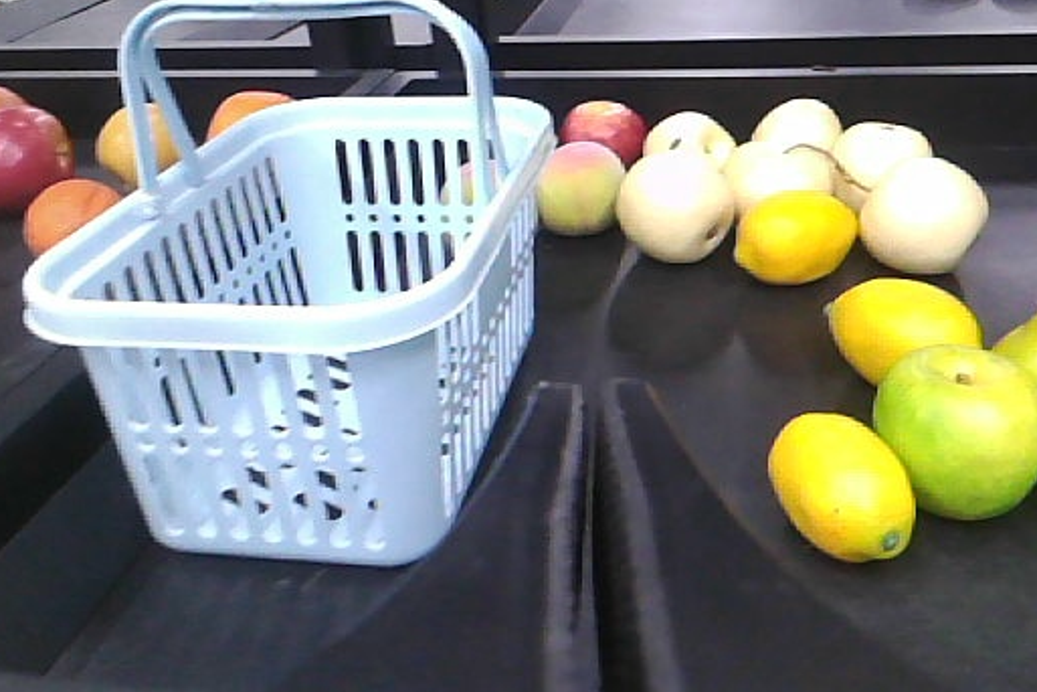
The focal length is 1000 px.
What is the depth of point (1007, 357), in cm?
52.8
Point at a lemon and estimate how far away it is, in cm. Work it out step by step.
Location: (882, 318)
Edges: (837, 344), (961, 300)
Span in the image = √((961 − 837)² + (344 − 300)²) = 132 px
Real span ≈ 7.3 cm
Depth = focal length × real span ÷ span in the image = 1000 × 7.3 ÷ 132 = 55.3 cm
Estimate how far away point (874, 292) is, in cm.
58.5
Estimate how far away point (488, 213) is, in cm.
47.4
